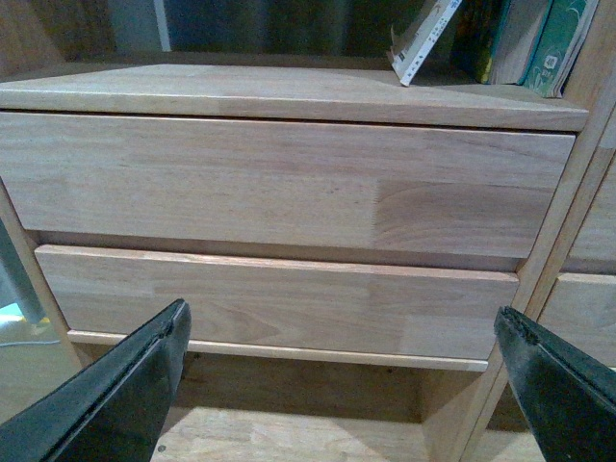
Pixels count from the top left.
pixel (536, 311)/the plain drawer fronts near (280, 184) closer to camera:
the plain drawer fronts near (280, 184)
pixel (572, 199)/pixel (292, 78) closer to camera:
pixel (572, 199)
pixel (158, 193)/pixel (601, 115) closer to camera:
pixel (601, 115)
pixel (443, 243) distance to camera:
398 mm
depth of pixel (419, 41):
394 mm
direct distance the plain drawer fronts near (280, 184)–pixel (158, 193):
128 mm
